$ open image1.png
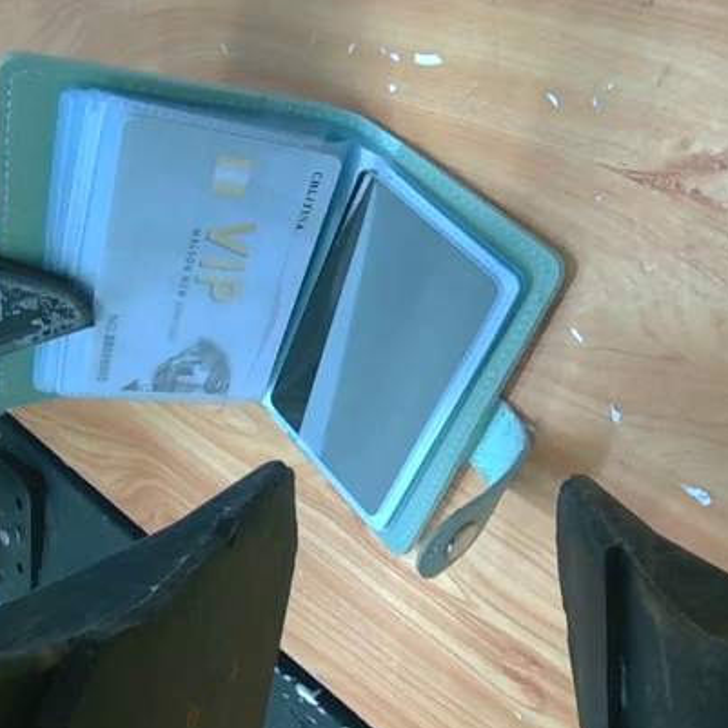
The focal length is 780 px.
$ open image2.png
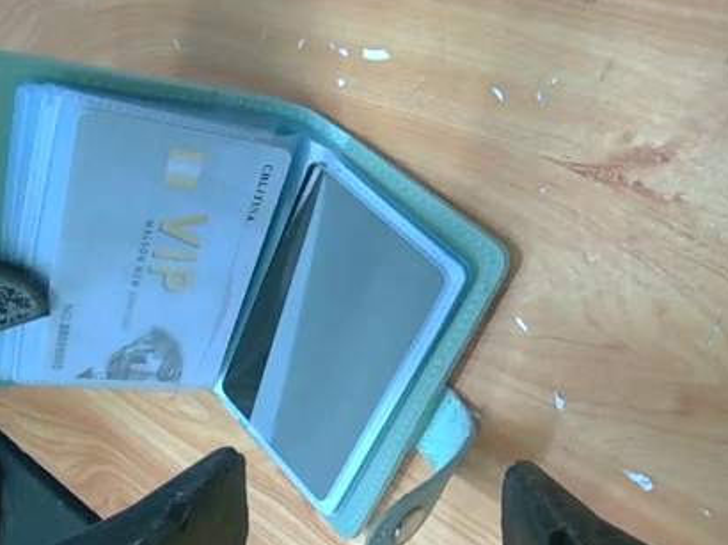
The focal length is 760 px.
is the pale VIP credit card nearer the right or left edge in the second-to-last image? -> left
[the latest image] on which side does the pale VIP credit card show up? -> left
